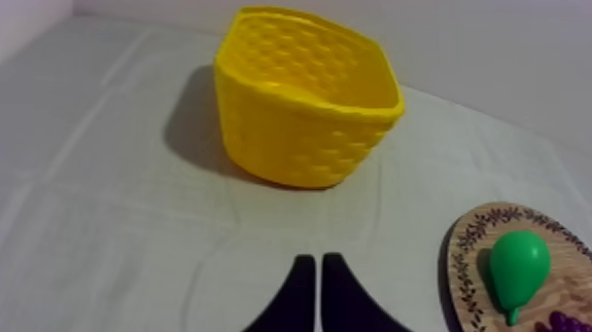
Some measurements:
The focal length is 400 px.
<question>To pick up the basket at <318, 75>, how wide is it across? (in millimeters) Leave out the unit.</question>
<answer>171</answer>
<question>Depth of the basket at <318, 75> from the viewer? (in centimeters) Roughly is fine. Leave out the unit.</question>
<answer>55</answer>
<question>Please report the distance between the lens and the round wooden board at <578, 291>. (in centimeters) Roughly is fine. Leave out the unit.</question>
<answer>42</answer>
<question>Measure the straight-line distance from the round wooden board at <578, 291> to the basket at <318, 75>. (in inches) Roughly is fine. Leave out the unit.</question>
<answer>18</answer>
